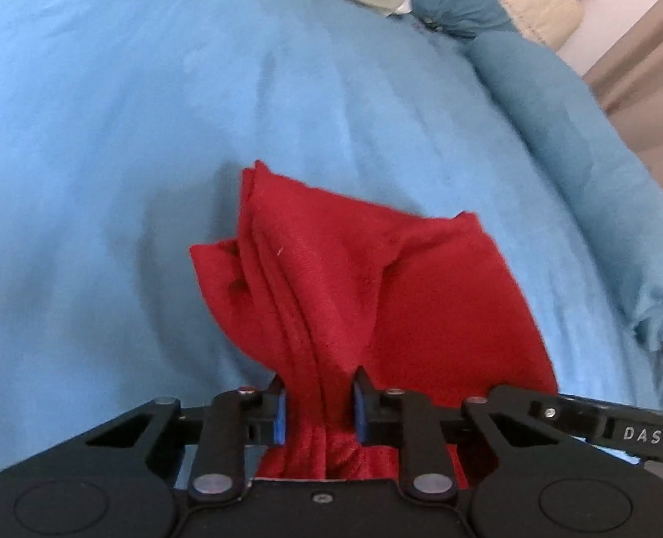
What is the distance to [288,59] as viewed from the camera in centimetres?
42.2

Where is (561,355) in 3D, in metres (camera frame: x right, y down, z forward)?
(0.275, 0.098, 0.373)

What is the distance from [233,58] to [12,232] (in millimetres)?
309

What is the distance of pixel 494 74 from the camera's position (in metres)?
0.79

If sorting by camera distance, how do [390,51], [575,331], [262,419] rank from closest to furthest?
[262,419], [575,331], [390,51]

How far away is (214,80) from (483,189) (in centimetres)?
37.1

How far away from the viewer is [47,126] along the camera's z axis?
0.21 metres

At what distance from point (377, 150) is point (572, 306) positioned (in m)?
0.34

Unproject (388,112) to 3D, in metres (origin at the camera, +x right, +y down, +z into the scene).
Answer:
(0.076, -0.210, 0.462)

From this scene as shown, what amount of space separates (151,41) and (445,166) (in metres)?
0.39

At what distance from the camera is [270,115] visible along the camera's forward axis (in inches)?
13.25

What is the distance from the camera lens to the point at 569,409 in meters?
0.16

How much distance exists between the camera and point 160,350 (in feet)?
0.59

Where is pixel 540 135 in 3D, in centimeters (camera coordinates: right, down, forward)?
(44.3, -29.1, 66.5)

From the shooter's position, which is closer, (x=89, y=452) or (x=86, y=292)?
(x=89, y=452)

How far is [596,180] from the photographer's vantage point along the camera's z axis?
0.55 m

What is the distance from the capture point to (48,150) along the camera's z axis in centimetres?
19.9

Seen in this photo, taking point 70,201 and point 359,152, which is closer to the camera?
point 70,201

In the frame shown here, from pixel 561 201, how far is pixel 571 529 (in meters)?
0.72

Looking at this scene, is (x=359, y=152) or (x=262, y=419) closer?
(x=262, y=419)

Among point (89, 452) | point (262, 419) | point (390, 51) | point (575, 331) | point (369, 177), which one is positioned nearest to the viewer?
point (89, 452)

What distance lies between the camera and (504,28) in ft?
3.24

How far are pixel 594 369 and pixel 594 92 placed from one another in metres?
1.16
